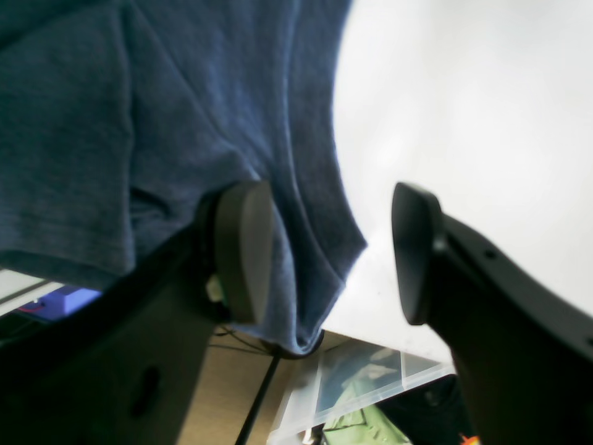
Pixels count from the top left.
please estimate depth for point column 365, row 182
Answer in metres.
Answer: 0.165
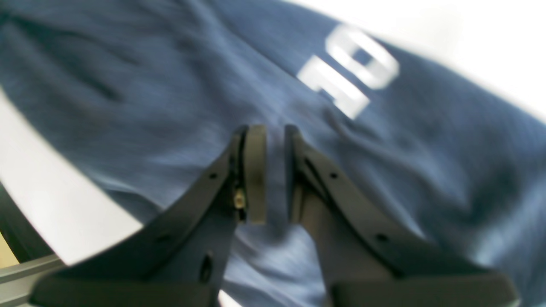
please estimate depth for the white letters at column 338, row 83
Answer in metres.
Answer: 0.158
